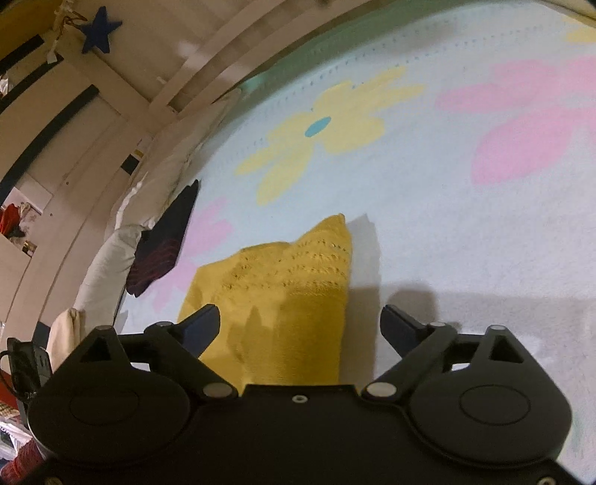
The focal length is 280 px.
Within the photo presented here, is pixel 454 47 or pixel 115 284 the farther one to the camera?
pixel 115 284

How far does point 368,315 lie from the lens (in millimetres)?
185

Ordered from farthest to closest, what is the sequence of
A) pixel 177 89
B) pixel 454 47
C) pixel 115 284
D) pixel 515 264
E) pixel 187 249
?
1. pixel 177 89
2. pixel 115 284
3. pixel 187 249
4. pixel 454 47
5. pixel 515 264

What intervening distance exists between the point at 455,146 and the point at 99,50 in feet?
4.507

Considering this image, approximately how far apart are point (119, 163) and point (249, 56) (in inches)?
24.80

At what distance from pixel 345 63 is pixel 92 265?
76.8 centimetres

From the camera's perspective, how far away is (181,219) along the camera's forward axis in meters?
0.524

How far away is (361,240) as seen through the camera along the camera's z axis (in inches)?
9.00

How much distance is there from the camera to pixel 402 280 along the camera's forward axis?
0.184 metres

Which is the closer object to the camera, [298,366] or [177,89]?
[298,366]

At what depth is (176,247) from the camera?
476 mm

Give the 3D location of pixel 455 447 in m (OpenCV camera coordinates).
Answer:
(0.028, 0.037, 0.036)

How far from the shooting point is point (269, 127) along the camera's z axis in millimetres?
523

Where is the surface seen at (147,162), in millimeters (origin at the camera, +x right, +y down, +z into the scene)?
(-564, -308, 886)

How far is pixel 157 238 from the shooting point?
555 mm

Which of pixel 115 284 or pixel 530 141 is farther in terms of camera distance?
pixel 115 284

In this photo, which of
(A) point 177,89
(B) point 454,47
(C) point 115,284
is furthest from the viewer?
(A) point 177,89

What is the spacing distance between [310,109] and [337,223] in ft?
1.109

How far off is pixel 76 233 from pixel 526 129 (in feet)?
3.598

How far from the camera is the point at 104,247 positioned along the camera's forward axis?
1.983 feet

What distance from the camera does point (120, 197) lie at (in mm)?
852

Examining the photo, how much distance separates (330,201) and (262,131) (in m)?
0.329

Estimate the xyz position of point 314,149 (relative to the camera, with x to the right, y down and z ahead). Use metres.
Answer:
(0.018, -0.132, 0.366)
